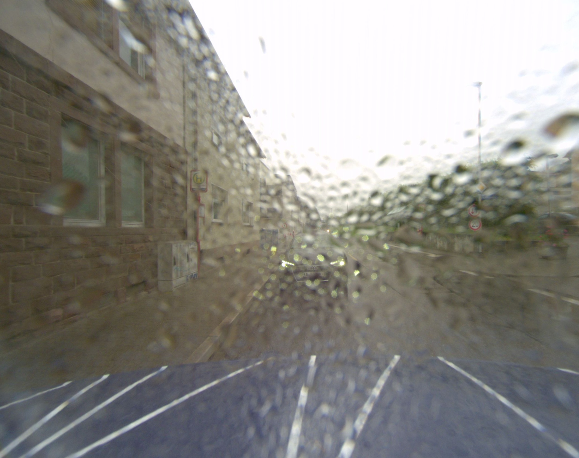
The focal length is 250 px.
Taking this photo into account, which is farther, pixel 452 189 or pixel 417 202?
pixel 417 202

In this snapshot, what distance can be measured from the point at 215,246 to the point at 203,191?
292 cm

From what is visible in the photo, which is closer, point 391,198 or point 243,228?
point 243,228

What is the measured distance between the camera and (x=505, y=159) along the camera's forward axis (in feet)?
42.2

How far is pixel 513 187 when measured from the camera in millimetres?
11024

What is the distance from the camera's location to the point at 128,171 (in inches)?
220

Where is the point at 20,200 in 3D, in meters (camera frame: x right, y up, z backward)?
(-3.26, 0.34, -3.40)

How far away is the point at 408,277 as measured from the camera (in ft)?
25.4

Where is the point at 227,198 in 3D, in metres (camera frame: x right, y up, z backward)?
(-2.53, 1.26, -10.82)

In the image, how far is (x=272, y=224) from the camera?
111 ft

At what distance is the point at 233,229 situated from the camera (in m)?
11.5

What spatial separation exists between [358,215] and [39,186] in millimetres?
50197

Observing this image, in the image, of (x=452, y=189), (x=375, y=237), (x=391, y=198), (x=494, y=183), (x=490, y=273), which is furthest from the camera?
(x=391, y=198)

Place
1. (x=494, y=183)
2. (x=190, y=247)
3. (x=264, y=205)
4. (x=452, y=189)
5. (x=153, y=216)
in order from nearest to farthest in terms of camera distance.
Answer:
1. (x=153, y=216)
2. (x=190, y=247)
3. (x=494, y=183)
4. (x=452, y=189)
5. (x=264, y=205)

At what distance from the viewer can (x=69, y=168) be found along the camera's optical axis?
4360 mm

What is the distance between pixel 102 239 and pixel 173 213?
232 centimetres

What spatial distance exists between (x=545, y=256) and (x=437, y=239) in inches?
248

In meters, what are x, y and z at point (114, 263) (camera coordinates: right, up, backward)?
(-3.11, -0.63, -4.81)

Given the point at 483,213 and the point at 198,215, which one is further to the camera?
the point at 483,213

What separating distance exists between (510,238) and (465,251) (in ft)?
7.17

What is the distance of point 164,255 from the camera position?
5795 millimetres

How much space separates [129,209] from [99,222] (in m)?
0.87

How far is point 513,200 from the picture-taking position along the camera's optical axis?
10.9 meters
